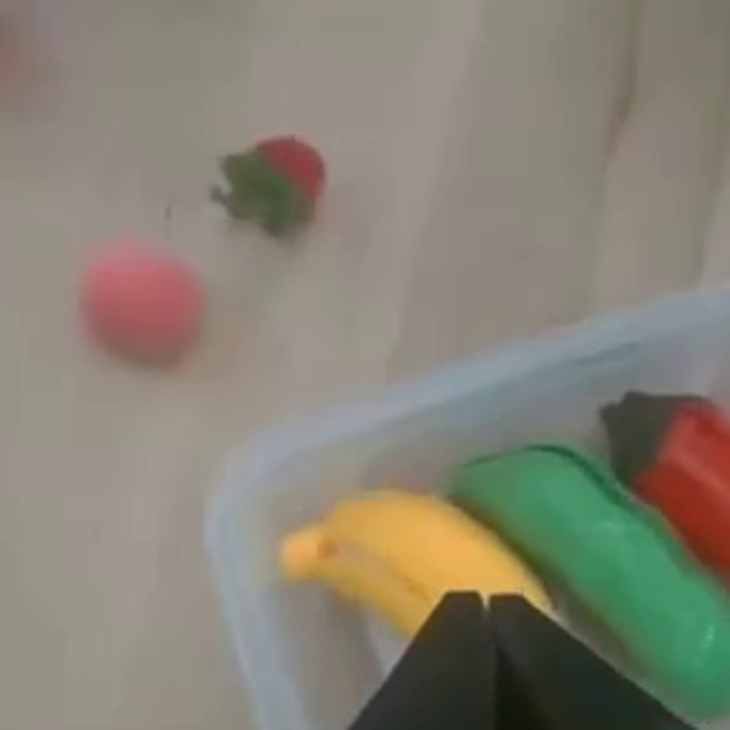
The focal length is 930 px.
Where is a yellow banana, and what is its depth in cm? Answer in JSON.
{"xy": [385, 553], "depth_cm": 22.5}
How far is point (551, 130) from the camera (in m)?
0.282
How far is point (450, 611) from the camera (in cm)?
10.0
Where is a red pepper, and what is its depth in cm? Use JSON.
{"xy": [725, 508], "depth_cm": 23.8}
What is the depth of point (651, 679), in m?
0.240
